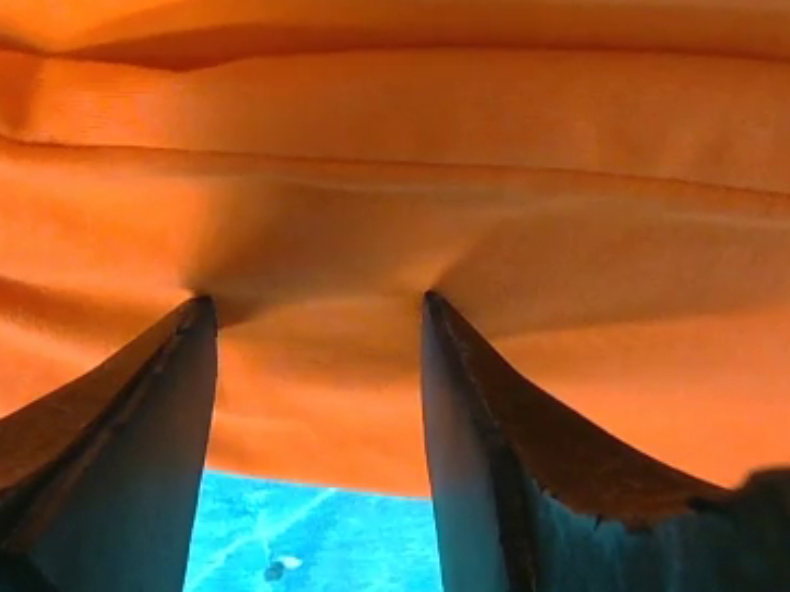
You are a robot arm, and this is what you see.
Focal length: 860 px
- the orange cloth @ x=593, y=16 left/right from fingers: Right: 36 mm.
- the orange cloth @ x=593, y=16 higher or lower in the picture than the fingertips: Higher.
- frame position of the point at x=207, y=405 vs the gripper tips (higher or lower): Lower.
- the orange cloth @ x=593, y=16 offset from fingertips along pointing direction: 5 mm.
